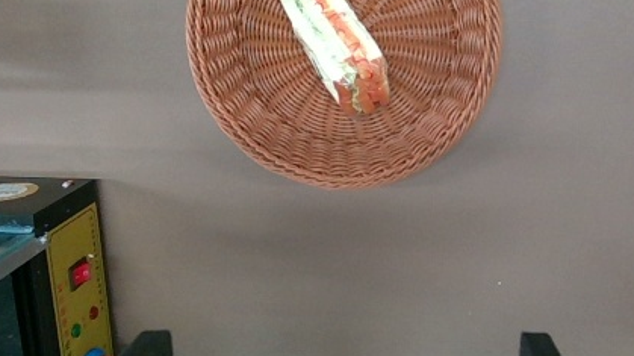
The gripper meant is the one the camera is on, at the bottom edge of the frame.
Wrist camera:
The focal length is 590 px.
Prompt: Looking down the gripper's axis, how far ahead of the tips is the sandwich at (336,58)? Tell me briefly.
Response: 0.334 m more.

Prompt: Teleop check: in the wrist view, should I jog up or down to line up with the sandwich at (336,58), and how far? Tell me briefly.
Response: 0.076 m up in the tool frame.

Prompt: Give the horizontal offset in the image from the fingertips to the sandwich at (336,58). Tell me briefly.
Response: Around 0.033 m to the left.

